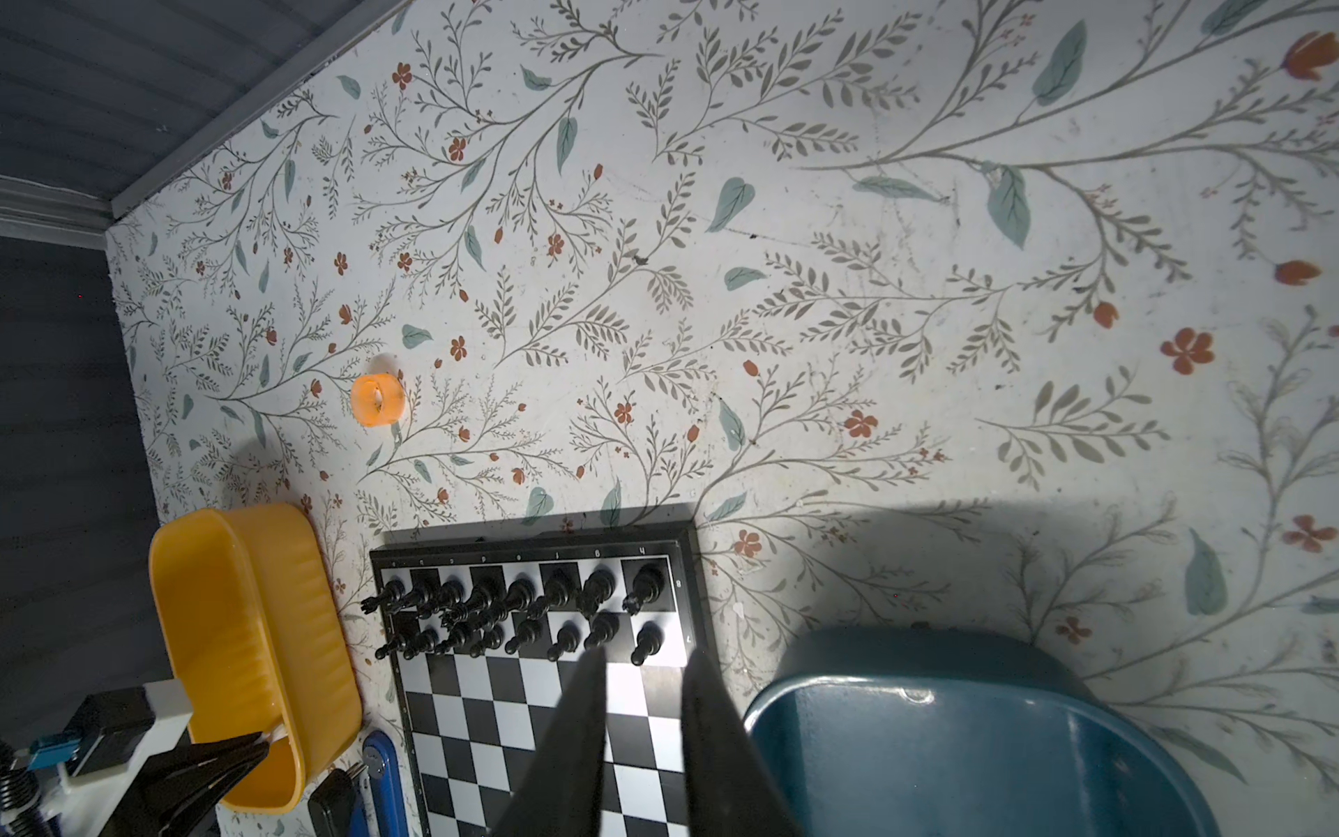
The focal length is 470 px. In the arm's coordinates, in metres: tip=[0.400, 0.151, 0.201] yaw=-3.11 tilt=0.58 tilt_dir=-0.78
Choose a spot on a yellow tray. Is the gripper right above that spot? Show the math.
Yellow tray: at (276, 678)
Where the gripper would land: (778, 485)
Offset right in the image ~ -0.373 m
Offset up in the image ~ -0.163 m
Image right, in the arm's axes = (cos(yaw), sin(yaw)) = (cos(-3.11), sin(-3.11)) = (-1.000, -0.032)
Image up, in the arm's axes = (-sin(yaw), cos(yaw)) = (0.032, -1.000)
Move = offset right * image right + offset up * image up = -0.373 * (-1.000, -0.032) + (-0.163) * (0.032, -1.000) = (0.368, 0.175) m
New position = tip + move = (0.400, 0.151) + (0.368, 0.175) = (0.768, 0.326) m
Distance to move = sqrt(0.368**2 + 0.175**2) = 0.407 m
Lined up (within 0.02 m)? 0.407 >= 0.02, so no
